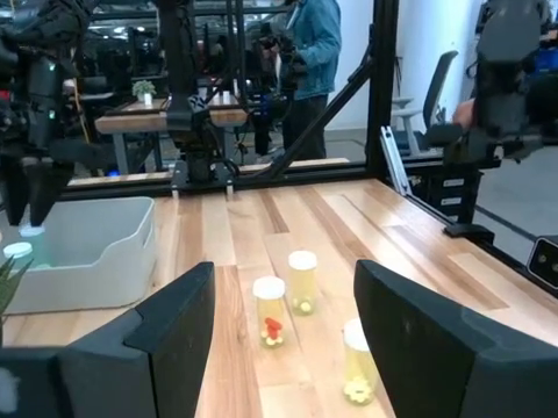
Depth to the point at (x=315, y=360), please.
Answer: 32.1 centimetres.
depth of the point at (x=514, y=275)
Answer: 42.9 centimetres.
In this picture, how far from the camera is the point at (x=64, y=259)?
Answer: 49.9 centimetres.
Please report the distance between the lens and the point at (x=212, y=177).
Answer: 75.1 centimetres.
Relative to the point at (x=395, y=348), how far back does the point at (x=113, y=264) sit?
Answer: 28.9 centimetres.
what is distance of the point at (x=31, y=200) to the camera
Answer: 41.1 centimetres.
Give an estimate of the distance between the point at (x=64, y=259) and the point at (x=315, y=360).
Answer: 37.8 centimetres.
